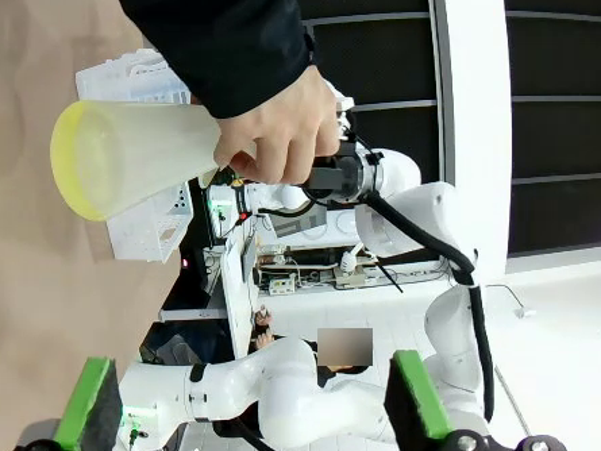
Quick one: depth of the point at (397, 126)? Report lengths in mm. 4630 millimetres
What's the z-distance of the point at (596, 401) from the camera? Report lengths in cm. 313.5 centimetres
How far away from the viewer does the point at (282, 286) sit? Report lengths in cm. 526.4 centimetres
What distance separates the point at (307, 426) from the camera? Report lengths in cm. 78.4 centimetres
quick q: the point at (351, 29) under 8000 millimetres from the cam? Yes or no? Yes
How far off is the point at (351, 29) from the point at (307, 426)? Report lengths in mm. 4100 millimetres
